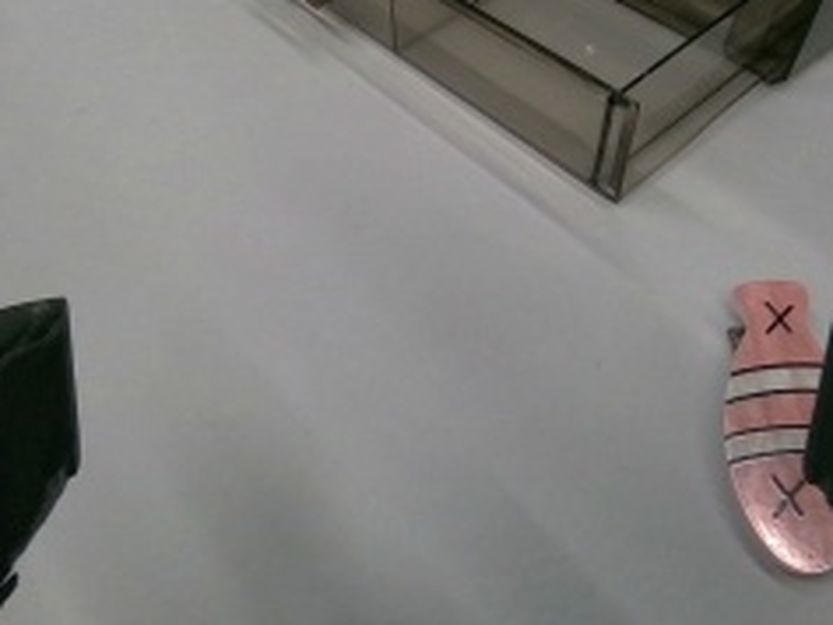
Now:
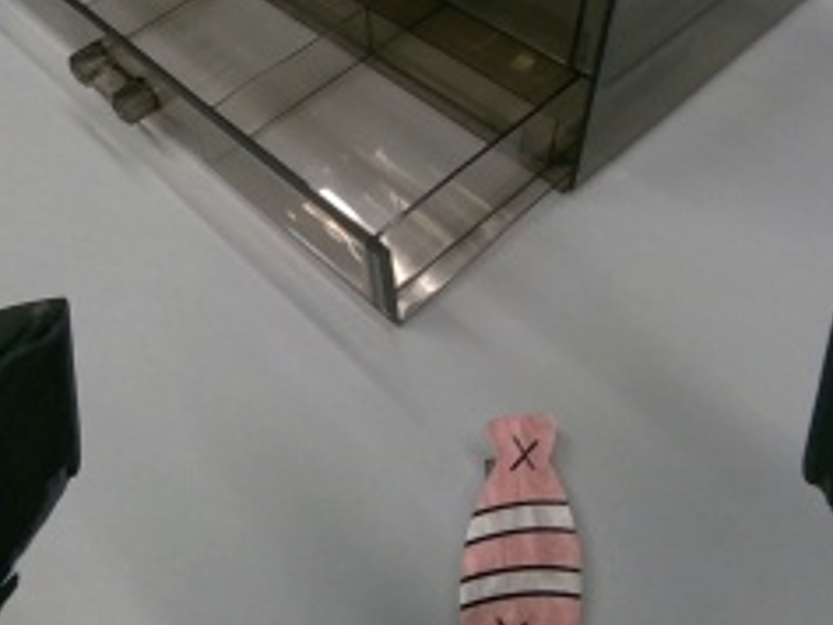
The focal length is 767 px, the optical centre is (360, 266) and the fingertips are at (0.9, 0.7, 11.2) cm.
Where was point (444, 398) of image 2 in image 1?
[674, 270]
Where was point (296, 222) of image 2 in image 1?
[497, 106]
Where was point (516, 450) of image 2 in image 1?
[770, 315]
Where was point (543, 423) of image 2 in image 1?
[795, 289]
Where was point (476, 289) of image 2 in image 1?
[692, 172]
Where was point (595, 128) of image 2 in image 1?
[827, 6]
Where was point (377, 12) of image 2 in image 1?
out of view
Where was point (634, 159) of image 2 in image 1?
out of view
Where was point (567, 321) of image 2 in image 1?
[794, 203]
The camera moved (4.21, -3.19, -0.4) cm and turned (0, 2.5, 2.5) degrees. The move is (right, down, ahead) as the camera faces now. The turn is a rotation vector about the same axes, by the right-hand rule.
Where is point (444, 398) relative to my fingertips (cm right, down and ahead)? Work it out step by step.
Match in image 1: (674, 270)
Lens distortion: small
Without the rotation = (674, 270) rotated by (0, -2.5, -2.5) degrees = (635, 257)
Shift in x = 635 - 444 = 191 px
Pixels from centre = 635 - 360 = 275 px
Depth = (focal length * move right - pixels from centre * move ahead) / shift = (767 * 4.21 - 275 * (-0.4)) / 191 = (3229.07 - (-110)) / 191 = 3339.07 / 191 = 17.5 cm
Right of the camera = (x - centre x) * depth / focal length = (444 - 360) * 17.5 / 767 = 1.9 cm
Down from the camera = (y - centre y) * depth / focal length = (398 - 266) * 17.5 / 767 = 3.0 cm
Offset = (right, down, depth) - fingertips = (1.9, 3.0, 17.5) - (0.9, 0.7, 11.2) = (1.0, 2.3, 6.3) cm
If I closed now, would that point be between the fingertips? no
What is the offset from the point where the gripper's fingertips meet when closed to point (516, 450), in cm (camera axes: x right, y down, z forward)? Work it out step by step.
Match in image 1: (770, 315)
Lens distortion: small
Without the rotation = (770, 315) rotated by (0, -2.5, -2.5) degrees = (730, 297)
Shift in x = 730 - 516 = 214 px
Pixels from centre = 730 - 360 = 370 px
Depth = (focal length * move right - pixels from centre * move ahead) / shift = (767 * 4.21 - 370 * (-0.4)) / 214 = (3229.07 - (-148)) / 214 = 3377.07 / 214 = 15.8 cm
Right of the camera = (x - centre x) * depth / focal length = (516 - 360) * 15.8 / 767 = 3.2 cm
Down from the camera = (y - centre y) * depth / focal length = (450 - 266) * 15.8 / 767 = 3.8 cm
Offset = (right, down, depth) - fingertips = (3.2, 3.8, 15.8) - (0.9, 0.7, 11.2) = (2.3, 3.1, 4.6) cm
If I closed now, would that point be between the fingertips? no
